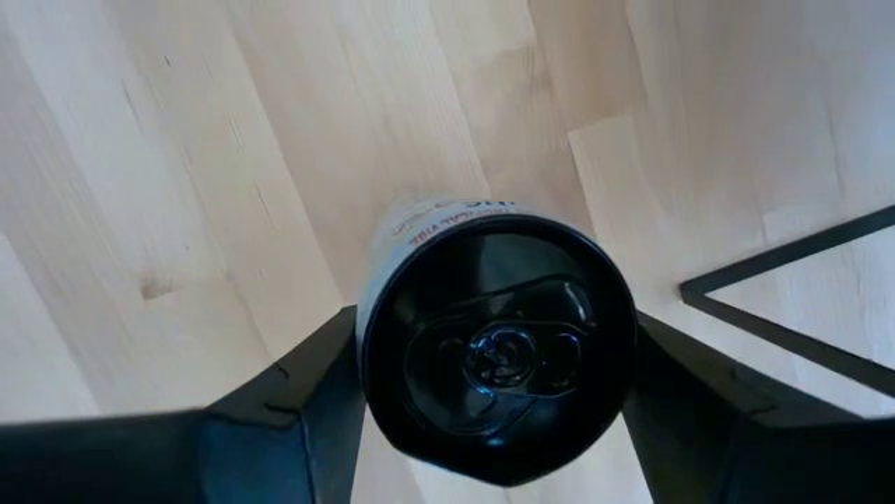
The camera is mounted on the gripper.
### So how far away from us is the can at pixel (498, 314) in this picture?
8.6 cm

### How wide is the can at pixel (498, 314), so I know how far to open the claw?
5.6 cm

